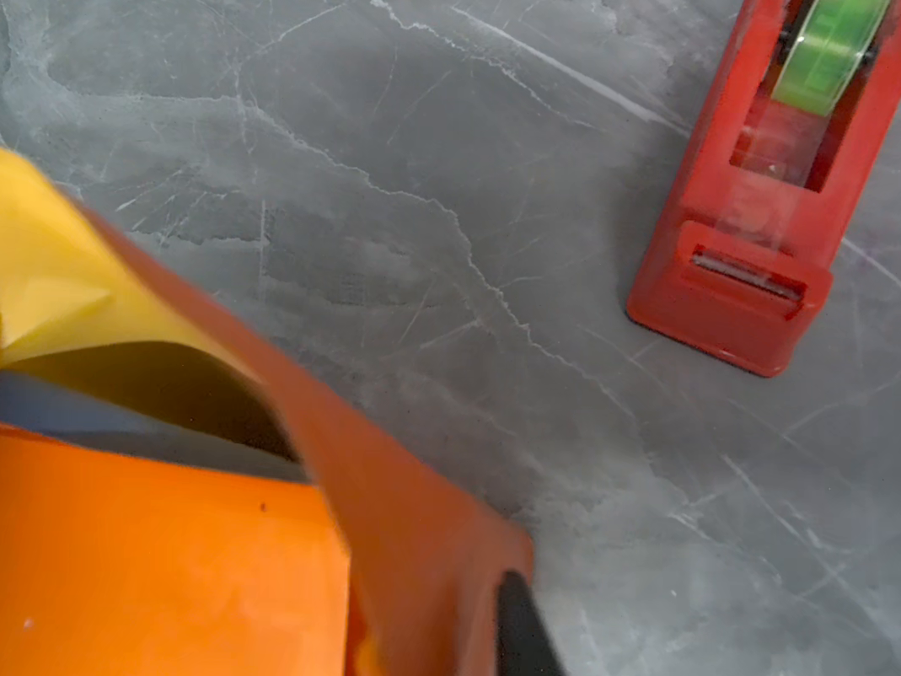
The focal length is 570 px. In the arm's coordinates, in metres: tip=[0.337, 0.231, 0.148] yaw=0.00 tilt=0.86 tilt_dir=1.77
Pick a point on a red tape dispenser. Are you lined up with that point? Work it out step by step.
Red tape dispenser: pixel (732, 286)
Going straight down, the gripper lands at: (449, 604)
Error right in the image ≈ 0.073 m
Error up in the image ≈ 0.076 m
Image right, in the arm's axes = (cos(yaw), sin(yaw)) = (cos(0.00), sin(0.00)) = (1.000, 0.000)
Image up, in the arm's axes = (-sin(yaw), cos(yaw)) = (0.000, 1.000)
Move = error right × image right + error up × image up = 0.073 × (1.000, 0.000) + 0.076 × (0.000, 1.000) = (0.073, 0.076) m
Goal = tip + move = (0.337, 0.231) + (0.073, 0.076) = (0.410, 0.307) m
Length of the move = √(0.073² + 0.076²) = 0.105 m
Lined up (within 0.02 m)? 0.105 ≥ 0.02, so no
